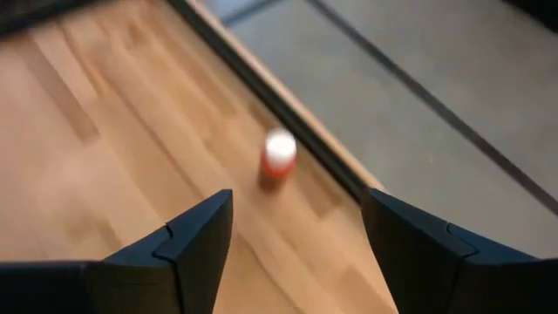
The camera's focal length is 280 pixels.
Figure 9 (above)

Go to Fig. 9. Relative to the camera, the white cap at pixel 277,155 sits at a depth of 24.7 centimetres.
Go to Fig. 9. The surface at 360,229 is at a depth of 32.6 centimetres.
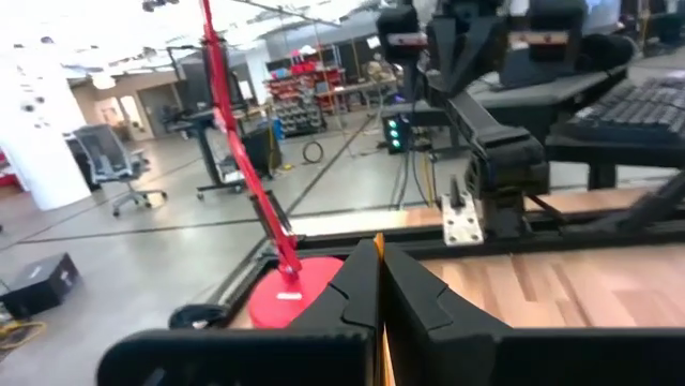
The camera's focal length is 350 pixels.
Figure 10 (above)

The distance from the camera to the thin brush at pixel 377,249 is 10.2 centimetres.
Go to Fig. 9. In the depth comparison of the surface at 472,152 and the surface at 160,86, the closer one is the surface at 160,86.
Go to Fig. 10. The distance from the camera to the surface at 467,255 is 49.1 centimetres.
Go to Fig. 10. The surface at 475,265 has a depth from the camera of 46.6 centimetres.
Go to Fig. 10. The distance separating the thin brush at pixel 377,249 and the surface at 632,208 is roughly 47.5 centimetres.
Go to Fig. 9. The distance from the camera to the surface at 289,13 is 166.5 centimetres.
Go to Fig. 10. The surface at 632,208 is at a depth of 42.7 centimetres.
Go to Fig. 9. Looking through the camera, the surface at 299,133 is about 35.9 centimetres away.
